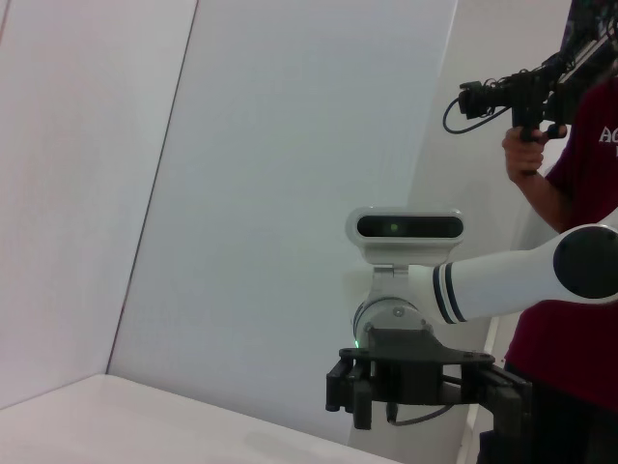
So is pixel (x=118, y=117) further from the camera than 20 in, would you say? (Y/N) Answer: Y
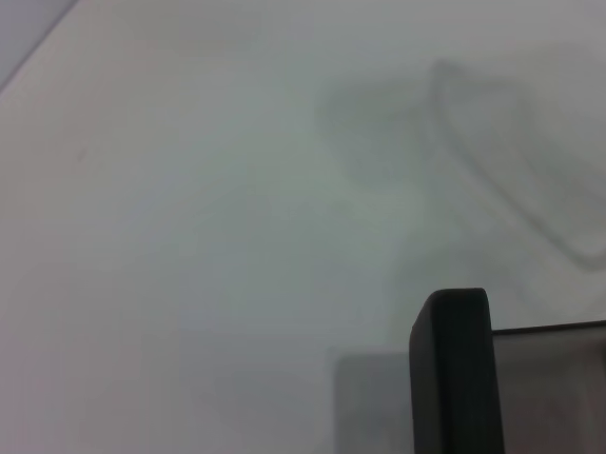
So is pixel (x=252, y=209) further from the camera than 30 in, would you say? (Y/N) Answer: N
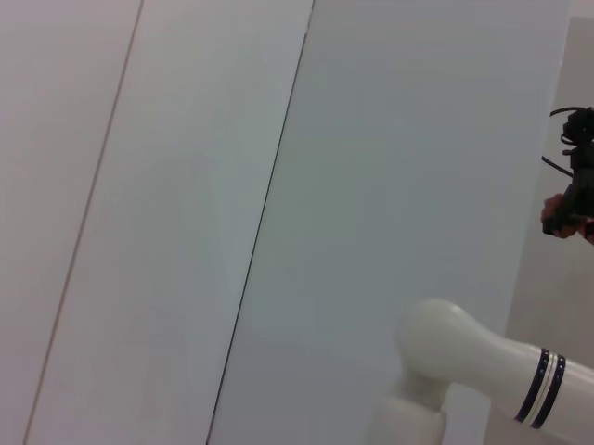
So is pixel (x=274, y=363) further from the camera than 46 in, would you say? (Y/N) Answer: N
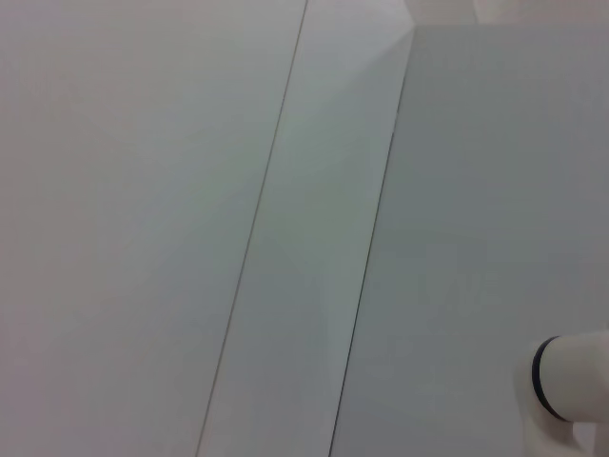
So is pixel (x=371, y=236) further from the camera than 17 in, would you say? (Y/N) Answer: Y
